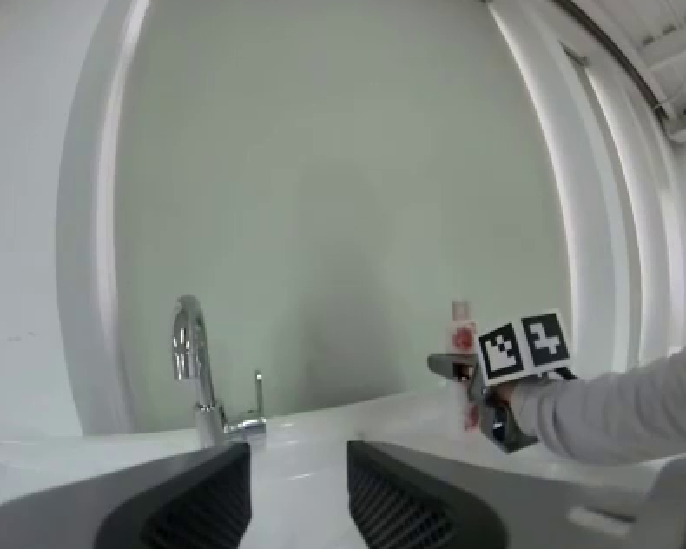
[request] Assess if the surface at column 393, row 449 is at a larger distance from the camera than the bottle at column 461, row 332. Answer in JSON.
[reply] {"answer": false}
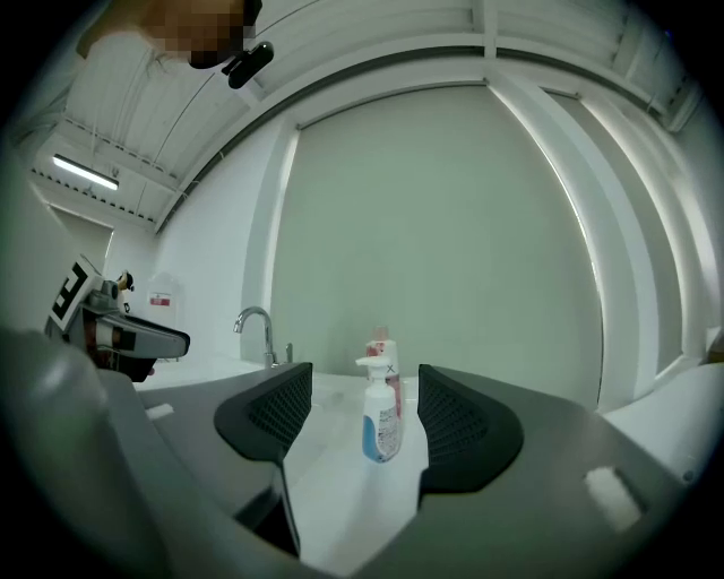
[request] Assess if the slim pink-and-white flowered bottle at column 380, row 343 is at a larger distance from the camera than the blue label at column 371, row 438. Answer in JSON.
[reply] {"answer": true}
